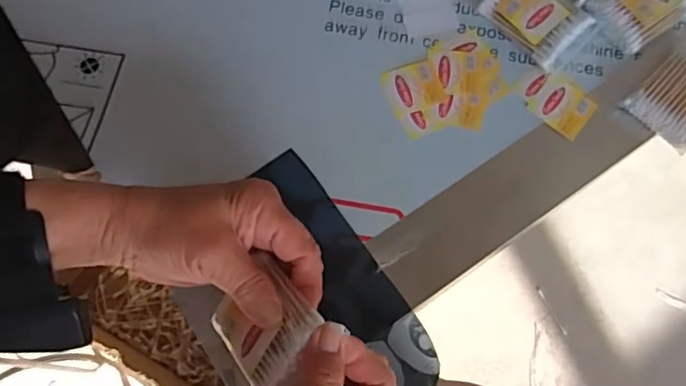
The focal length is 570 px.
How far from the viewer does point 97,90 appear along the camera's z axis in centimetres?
44.7

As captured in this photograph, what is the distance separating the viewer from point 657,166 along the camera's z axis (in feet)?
2.860

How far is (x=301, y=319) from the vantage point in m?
0.311

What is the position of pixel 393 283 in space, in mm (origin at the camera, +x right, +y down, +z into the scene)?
(35, 62, 393)

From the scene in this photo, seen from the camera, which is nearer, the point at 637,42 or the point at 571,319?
the point at 637,42

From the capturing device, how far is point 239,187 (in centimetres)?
32.8

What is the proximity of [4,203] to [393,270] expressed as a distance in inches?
9.10

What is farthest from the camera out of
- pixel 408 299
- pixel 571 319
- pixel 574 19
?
pixel 571 319

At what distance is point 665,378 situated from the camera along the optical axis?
0.793m

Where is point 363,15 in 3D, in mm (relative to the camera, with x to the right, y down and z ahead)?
(17, -144, 465)

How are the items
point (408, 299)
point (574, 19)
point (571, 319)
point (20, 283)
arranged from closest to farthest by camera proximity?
1. point (20, 283)
2. point (408, 299)
3. point (574, 19)
4. point (571, 319)

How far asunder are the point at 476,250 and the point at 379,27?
0.640 feet

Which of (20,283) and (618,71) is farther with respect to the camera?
(618,71)

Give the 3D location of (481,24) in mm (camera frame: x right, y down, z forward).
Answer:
(112, -137, 462)

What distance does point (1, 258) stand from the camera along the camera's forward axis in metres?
0.301

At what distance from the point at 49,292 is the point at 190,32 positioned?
0.240 metres

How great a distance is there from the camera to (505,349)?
814 millimetres

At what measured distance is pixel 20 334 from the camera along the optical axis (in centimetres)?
31.6

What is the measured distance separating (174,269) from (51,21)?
272 mm

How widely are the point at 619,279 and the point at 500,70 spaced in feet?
1.780

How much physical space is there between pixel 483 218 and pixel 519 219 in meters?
0.026

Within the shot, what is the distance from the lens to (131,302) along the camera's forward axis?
829mm
